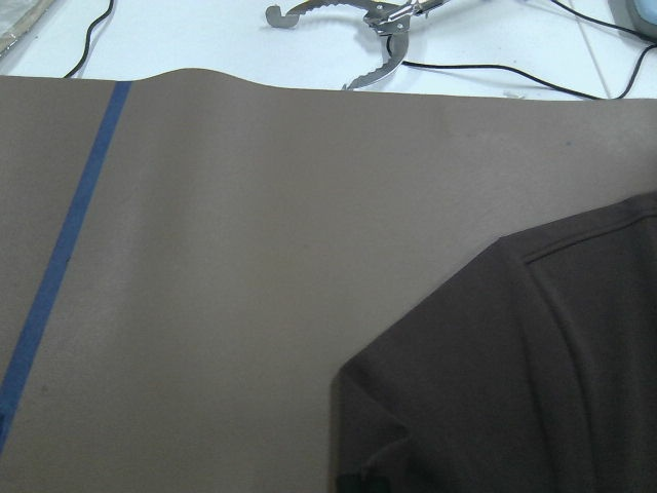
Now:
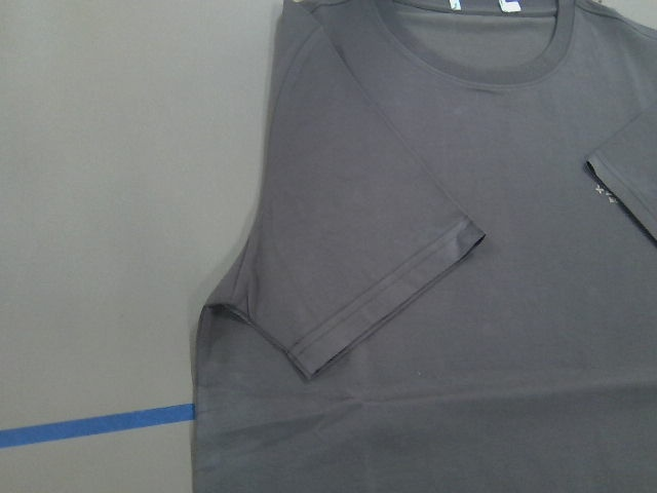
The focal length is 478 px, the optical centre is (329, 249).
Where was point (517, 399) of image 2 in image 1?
out of view
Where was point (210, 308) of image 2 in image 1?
out of view
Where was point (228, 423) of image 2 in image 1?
out of view
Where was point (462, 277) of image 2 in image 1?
out of view
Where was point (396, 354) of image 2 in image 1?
out of view
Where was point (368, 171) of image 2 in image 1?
out of view
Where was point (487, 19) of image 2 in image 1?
out of view
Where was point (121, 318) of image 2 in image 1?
out of view
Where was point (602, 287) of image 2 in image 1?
out of view
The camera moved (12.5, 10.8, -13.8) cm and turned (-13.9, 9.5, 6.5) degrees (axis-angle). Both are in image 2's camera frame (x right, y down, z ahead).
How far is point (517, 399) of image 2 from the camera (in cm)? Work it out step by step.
Same point in image 1: out of view, so can't triangulate
Estimated depth ≈ 33.2 cm
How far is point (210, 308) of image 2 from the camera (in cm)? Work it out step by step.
Same point in image 1: out of view, so can't triangulate
Estimated depth ≈ 32.0 cm
